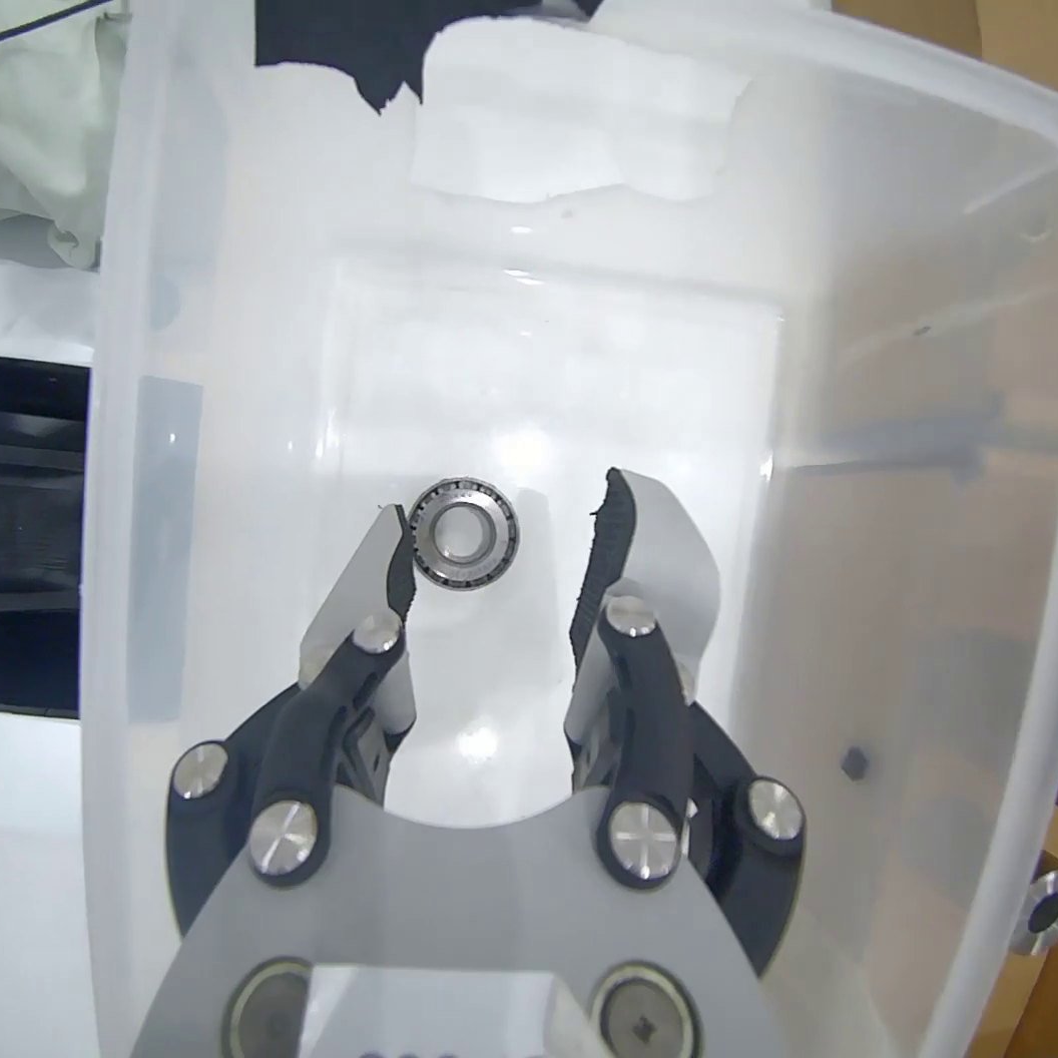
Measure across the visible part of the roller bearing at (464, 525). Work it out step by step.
Physical size ≈ 3.8 cm
Edge pixels: (457, 478), (474, 589)
Size in pixels = √((474 − 457)² + (589 − 478)²) = 112 px
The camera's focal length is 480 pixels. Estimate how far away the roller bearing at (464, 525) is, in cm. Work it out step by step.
Distance from the camera = focal length × physical size / size in pixels = 480 × 3.8 / 112 = 16.3 cm
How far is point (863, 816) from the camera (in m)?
0.13
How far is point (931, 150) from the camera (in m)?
0.10
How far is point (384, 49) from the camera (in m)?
0.09
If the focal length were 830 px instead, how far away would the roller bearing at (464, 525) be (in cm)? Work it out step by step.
Distance from the camera = focal length × physical size / size in pixels = 830 × 3.8 / 112 = 28.2 cm
